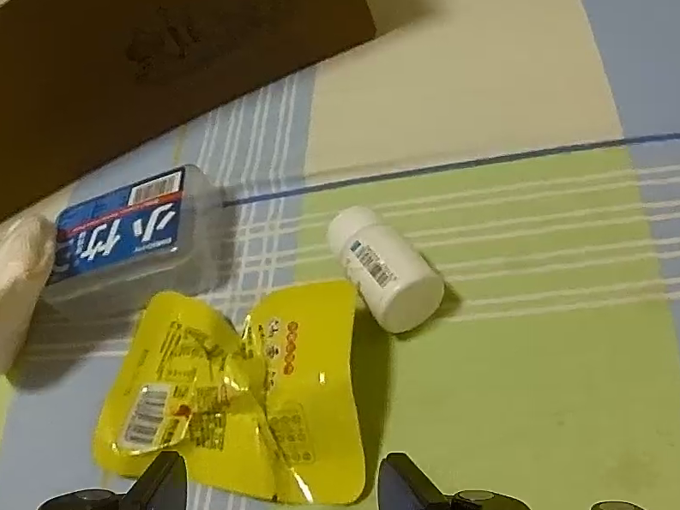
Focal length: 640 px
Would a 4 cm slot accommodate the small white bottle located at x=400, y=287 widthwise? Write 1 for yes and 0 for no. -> 1
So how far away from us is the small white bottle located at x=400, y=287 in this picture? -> Approx. 21.6 cm.
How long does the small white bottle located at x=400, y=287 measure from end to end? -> Approx. 5.2 cm.
